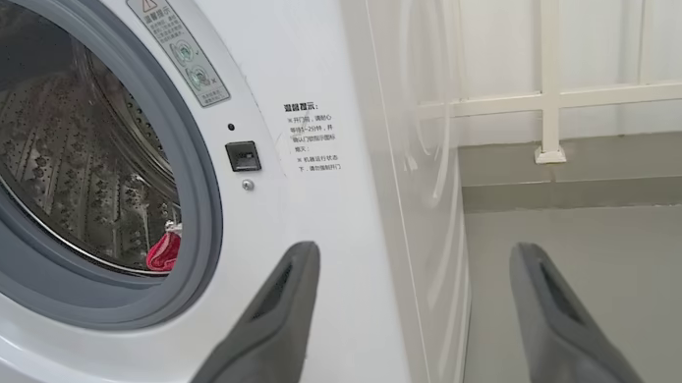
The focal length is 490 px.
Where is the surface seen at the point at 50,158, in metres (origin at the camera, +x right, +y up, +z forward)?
(-0.414, 0.046, 0.739)

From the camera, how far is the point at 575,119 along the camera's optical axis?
1.324 metres

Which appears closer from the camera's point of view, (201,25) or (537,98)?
(201,25)

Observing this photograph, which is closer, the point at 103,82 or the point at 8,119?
the point at 8,119

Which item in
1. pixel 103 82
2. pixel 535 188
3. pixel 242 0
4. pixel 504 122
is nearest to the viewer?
pixel 242 0

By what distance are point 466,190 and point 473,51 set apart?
0.388m

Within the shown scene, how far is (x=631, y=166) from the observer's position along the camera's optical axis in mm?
1113

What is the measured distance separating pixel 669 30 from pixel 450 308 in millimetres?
996

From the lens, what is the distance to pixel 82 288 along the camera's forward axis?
539 mm

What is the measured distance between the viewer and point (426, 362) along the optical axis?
43.4 cm

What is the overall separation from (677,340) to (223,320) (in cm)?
69.6

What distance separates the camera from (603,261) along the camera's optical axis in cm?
91.9

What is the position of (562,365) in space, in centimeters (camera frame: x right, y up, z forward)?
(3.7, -2.9, 7.5)

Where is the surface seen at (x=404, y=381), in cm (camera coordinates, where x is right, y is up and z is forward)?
(5.2, -16.1, 39.6)

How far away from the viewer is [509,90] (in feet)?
4.260

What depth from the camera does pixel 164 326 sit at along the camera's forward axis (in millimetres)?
482

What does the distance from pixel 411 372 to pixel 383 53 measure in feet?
0.850

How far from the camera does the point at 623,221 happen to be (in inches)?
40.74

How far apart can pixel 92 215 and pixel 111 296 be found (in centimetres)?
27.5

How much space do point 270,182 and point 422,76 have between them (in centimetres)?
21.8

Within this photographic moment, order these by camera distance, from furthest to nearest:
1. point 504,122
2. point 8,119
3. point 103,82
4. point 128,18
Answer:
point 504,122
point 103,82
point 8,119
point 128,18

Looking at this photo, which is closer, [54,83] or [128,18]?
[128,18]

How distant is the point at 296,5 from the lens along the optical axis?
288mm
